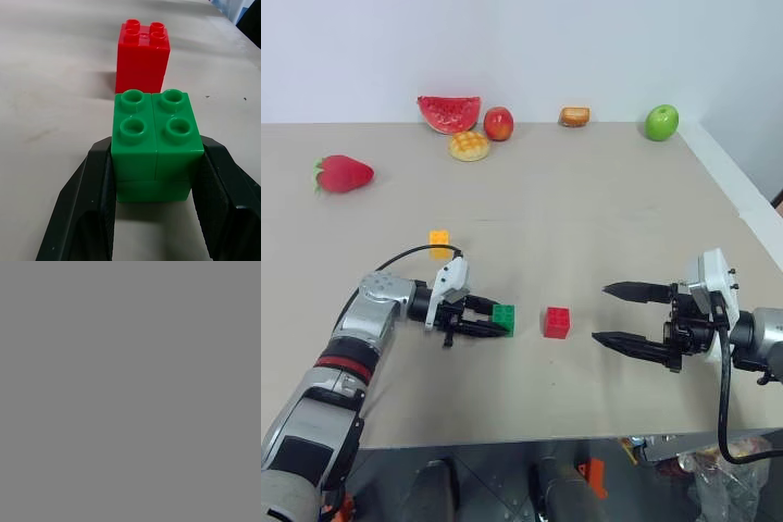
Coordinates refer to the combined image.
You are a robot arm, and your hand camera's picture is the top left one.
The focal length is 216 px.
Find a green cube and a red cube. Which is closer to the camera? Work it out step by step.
Green cube: pixel (153, 143), depth: about 7.5 cm
Red cube: pixel (142, 55), depth: about 12.3 cm
Depths: 7.5 < 12.3
Closer to the camera: green cube
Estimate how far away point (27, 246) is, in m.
0.07
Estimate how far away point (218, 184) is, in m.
0.06
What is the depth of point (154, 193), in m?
0.09
